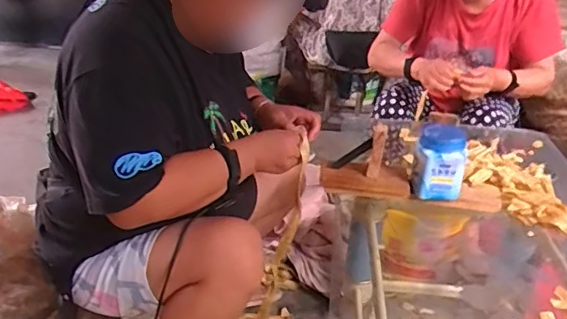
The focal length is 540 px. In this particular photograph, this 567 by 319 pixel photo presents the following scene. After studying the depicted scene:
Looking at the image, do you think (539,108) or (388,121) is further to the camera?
(539,108)

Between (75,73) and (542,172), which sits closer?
(75,73)

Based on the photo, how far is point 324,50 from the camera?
2.236 metres

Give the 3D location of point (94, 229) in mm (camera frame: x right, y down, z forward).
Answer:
(-326, 121, 910)

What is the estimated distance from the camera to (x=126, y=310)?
3.110 feet

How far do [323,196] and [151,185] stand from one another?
85.7cm

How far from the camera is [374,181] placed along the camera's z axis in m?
0.984

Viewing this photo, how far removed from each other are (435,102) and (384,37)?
0.762 ft

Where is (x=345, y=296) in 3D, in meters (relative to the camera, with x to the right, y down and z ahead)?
(0.147, 0.325, 1.276)

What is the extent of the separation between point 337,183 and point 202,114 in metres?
0.287

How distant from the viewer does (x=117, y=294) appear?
925 millimetres

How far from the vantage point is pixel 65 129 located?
849 mm

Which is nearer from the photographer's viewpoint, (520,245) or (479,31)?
(520,245)

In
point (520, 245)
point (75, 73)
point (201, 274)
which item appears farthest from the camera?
point (520, 245)

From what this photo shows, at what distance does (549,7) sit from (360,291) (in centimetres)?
85.7

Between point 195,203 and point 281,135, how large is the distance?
191mm

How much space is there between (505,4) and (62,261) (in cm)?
122.2

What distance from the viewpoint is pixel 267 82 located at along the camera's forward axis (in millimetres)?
2482

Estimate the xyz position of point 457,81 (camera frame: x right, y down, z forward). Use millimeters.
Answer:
(423, -189, 1361)

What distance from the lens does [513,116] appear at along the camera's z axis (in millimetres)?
1537

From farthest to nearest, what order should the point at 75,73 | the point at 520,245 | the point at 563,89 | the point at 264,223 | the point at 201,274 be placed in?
1. the point at 563,89
2. the point at 264,223
3. the point at 520,245
4. the point at 201,274
5. the point at 75,73

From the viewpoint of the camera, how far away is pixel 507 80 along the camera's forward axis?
1405 mm

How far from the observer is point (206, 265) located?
86.7 cm
